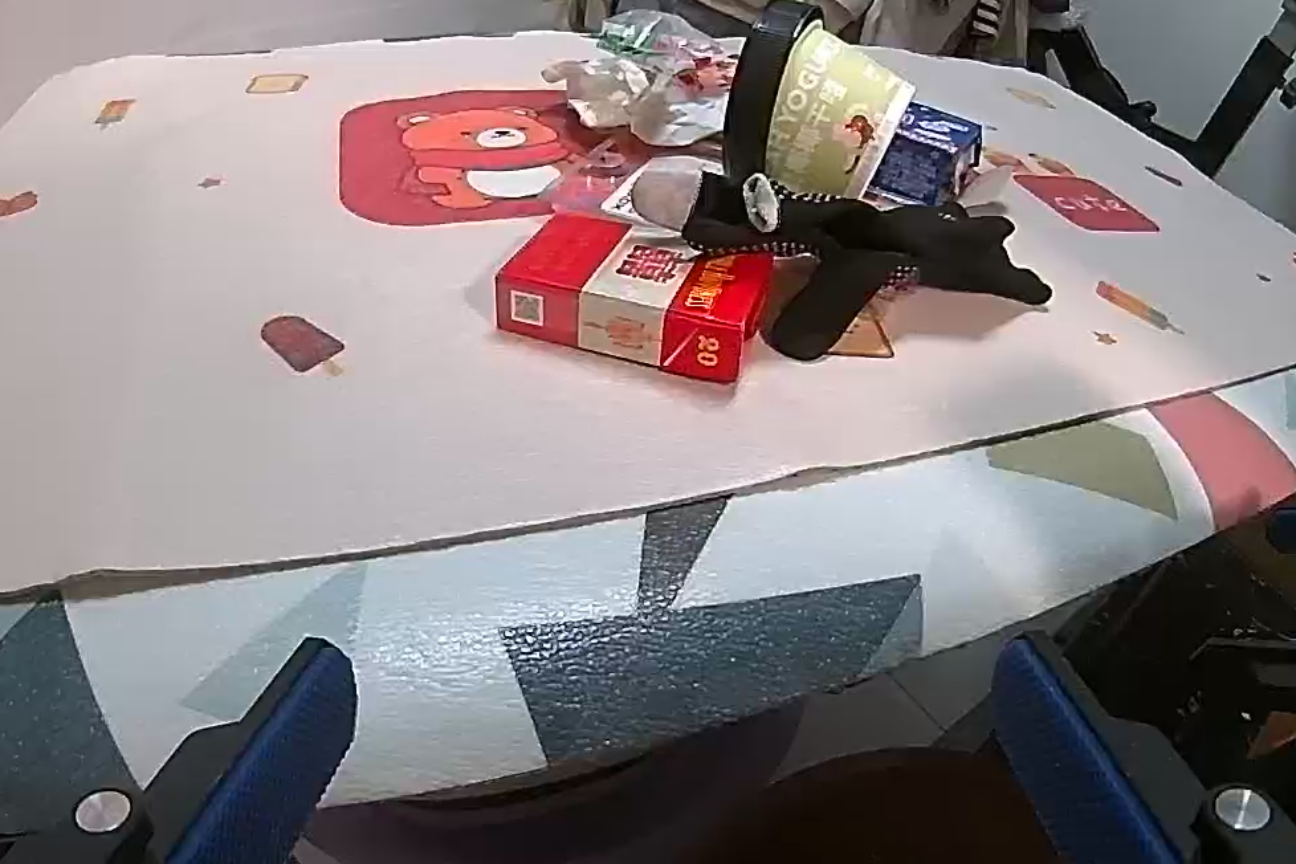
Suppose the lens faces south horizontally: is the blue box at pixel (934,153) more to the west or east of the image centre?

west

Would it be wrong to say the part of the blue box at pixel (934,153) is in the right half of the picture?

no

